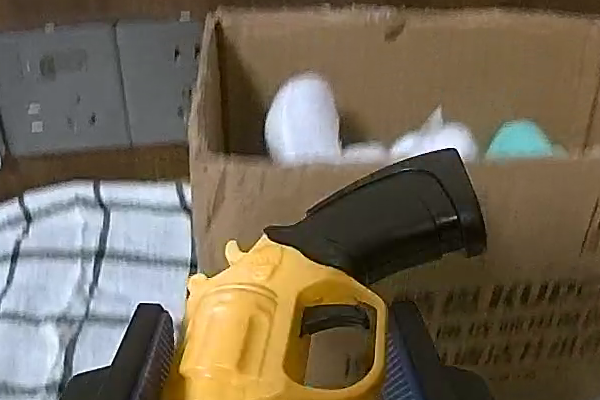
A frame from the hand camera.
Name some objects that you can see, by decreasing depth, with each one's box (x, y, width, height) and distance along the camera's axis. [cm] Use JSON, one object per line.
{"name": "gray wall socket", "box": [115, 15, 88, 131], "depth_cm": 36.4}
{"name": "teal object", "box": [484, 119, 78, 41], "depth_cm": 32.3}
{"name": "white object", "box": [265, 73, 77, 91], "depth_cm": 26.3}

